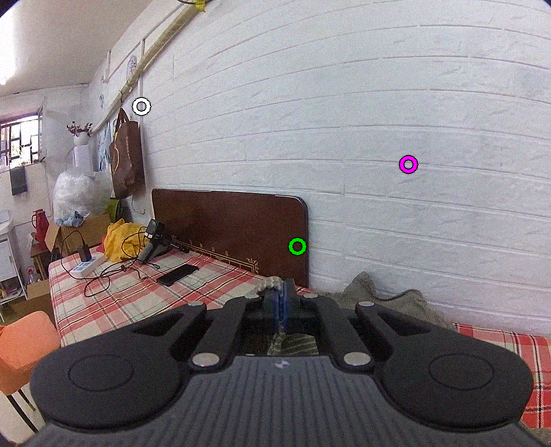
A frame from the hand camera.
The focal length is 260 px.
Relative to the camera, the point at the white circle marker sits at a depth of 1.046 meters.
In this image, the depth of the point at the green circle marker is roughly 0.674 meters.
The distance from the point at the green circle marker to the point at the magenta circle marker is 0.349 meters.
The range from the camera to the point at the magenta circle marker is 0.469 meters.
